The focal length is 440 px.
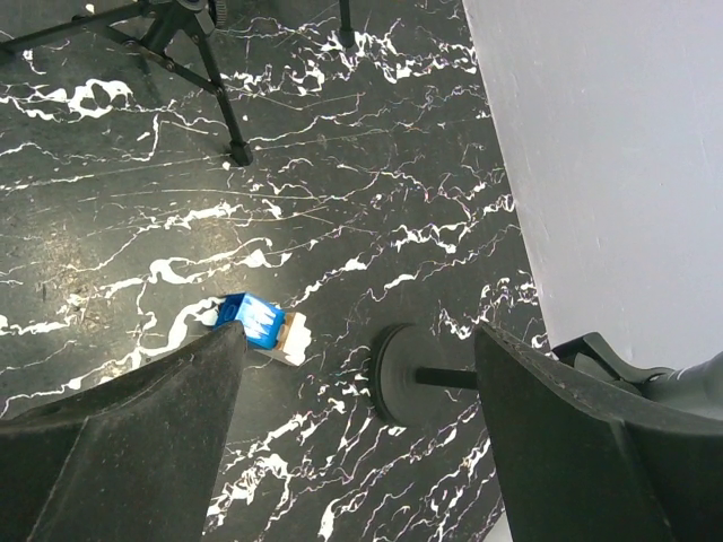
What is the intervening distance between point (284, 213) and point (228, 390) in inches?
11.05

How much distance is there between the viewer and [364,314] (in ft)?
1.475

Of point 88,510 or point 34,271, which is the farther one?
point 34,271

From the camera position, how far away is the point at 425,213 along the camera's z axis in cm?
52.9

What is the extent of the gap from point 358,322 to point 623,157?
41.2 cm

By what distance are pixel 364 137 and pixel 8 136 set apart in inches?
12.04

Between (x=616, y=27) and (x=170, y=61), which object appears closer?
(x=170, y=61)

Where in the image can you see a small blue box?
(251, 320)

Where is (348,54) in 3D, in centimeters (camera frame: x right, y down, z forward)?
(-1.4, -23.5, 46.8)

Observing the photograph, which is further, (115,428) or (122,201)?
(122,201)

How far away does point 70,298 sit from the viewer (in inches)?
11.12

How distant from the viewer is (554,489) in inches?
3.42

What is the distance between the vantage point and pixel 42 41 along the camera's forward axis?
27.7 centimetres

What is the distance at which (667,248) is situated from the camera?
22.26 inches

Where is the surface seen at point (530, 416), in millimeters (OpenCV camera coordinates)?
(38, 32, 99)

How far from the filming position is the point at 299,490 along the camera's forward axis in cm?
38.2

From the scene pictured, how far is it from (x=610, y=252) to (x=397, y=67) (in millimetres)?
383

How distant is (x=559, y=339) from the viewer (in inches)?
27.73
